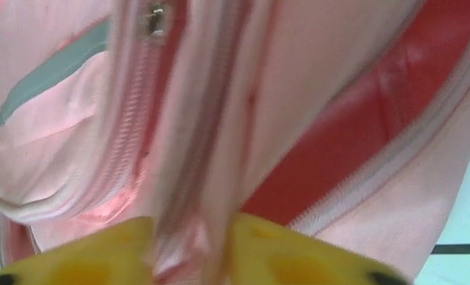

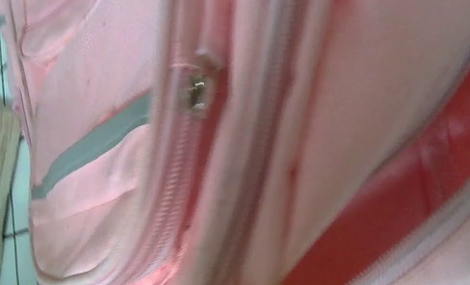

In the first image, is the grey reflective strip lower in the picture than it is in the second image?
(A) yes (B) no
(B)
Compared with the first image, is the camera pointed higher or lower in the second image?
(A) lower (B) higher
(B)
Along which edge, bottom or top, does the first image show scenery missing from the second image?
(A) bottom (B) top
(A)
